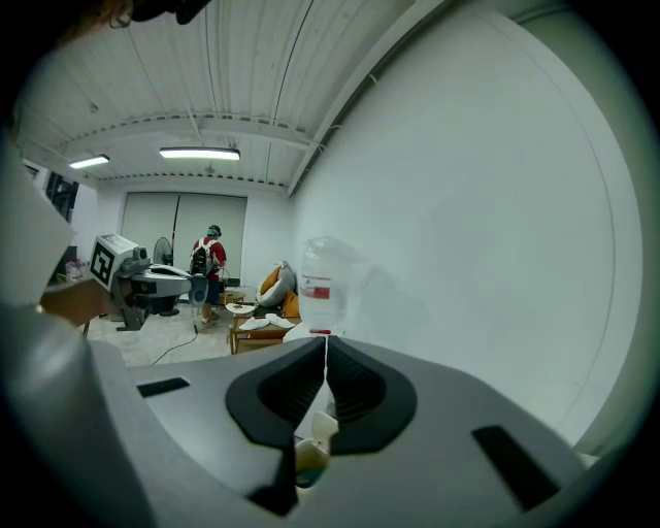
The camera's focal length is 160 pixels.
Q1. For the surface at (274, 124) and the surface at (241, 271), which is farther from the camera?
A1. The surface at (241, 271)

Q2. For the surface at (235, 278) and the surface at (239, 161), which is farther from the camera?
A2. The surface at (235, 278)

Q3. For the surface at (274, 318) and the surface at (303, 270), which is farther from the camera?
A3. The surface at (274, 318)

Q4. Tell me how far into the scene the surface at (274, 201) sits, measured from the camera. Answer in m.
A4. 3.69 m

